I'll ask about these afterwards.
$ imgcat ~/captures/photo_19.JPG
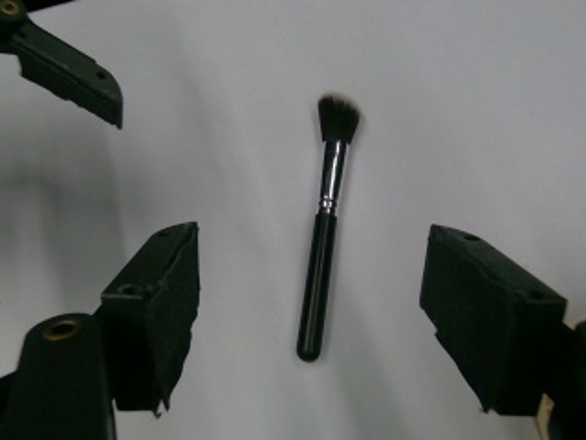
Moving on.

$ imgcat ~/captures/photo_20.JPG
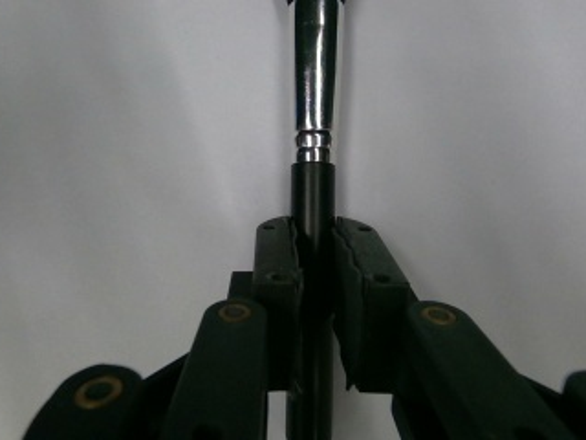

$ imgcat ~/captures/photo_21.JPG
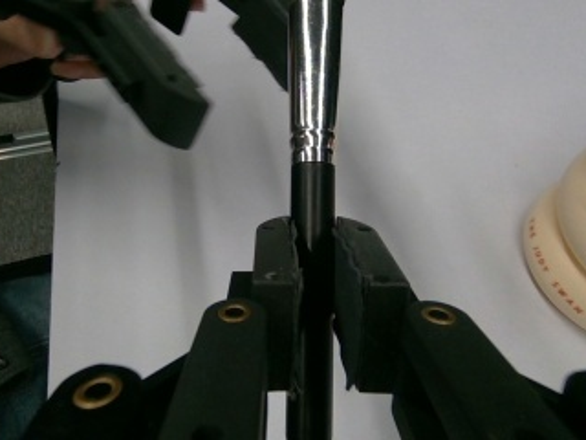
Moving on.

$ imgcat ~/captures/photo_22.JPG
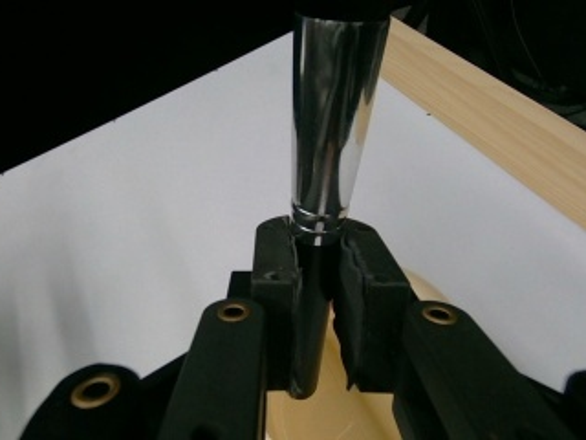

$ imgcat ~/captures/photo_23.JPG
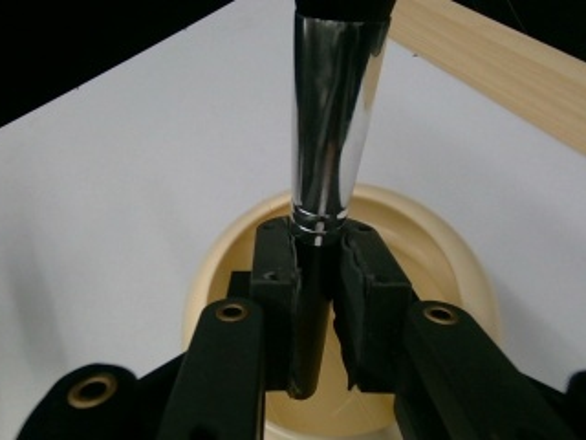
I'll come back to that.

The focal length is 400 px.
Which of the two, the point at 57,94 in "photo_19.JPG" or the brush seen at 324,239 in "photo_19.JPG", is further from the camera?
The brush seen at 324,239 in "photo_19.JPG".
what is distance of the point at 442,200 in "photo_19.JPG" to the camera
Roughly 0.228 m.
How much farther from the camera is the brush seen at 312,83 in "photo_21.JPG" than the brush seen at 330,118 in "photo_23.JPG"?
0.021 m.
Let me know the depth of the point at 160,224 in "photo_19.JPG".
Roughly 0.226 m.
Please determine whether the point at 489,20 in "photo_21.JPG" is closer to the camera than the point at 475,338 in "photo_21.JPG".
No.
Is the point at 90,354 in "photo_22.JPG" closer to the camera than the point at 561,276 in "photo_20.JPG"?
No.
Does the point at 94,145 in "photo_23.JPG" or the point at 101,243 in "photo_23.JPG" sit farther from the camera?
The point at 94,145 in "photo_23.JPG".
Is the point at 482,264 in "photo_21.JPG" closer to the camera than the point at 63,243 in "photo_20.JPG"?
No.
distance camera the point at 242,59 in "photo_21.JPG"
Roughly 0.319 m.
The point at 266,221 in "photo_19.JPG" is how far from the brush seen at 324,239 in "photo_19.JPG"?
Roughly 0.036 m.
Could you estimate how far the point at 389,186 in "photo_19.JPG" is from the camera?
Roughly 0.233 m.
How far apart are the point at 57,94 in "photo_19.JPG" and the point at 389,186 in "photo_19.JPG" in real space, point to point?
Roughly 0.171 m.
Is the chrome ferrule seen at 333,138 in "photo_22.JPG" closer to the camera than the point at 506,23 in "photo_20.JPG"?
Yes.
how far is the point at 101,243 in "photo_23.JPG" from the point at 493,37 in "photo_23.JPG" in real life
Roughly 0.373 m.
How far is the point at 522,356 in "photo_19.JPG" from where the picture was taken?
Roughly 0.071 m.
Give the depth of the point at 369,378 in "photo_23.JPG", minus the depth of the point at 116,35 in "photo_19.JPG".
-0.202 m.
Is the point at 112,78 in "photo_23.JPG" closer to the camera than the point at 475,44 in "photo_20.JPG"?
No.
